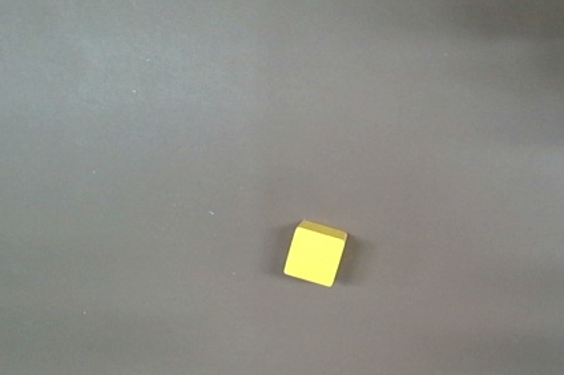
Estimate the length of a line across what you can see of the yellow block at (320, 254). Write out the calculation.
Physical size ≈ 5.0 cm
Edge pixels: (290, 246), (340, 260)
Apparent size = √((340 - 290)² + (260 - 246)²) = 52 px
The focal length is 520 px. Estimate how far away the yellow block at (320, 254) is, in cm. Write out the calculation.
Depth = focal length · physical size / apparent size = 520 · 5.0 / 52 = 50.0 cm
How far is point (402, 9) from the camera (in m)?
0.496
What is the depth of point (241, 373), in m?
0.583
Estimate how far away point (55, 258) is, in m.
0.565
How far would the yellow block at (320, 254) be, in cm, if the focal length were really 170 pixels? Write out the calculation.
Depth = focal length · physical size / apparent size = 170 · 5.0 / 52 = 16.3 cm
